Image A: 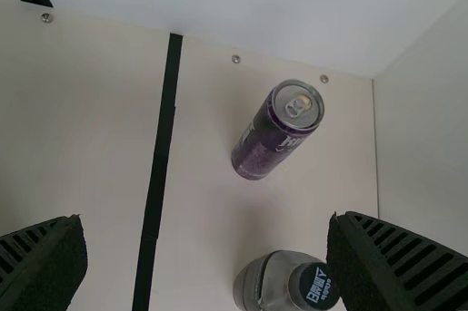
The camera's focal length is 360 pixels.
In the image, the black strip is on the left.
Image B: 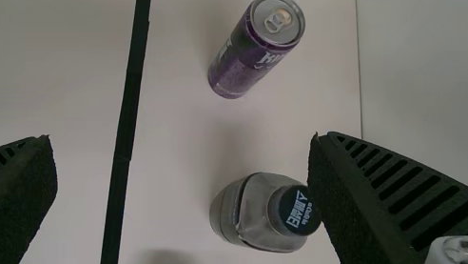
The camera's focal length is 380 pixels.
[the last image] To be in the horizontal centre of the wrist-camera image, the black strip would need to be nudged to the right.
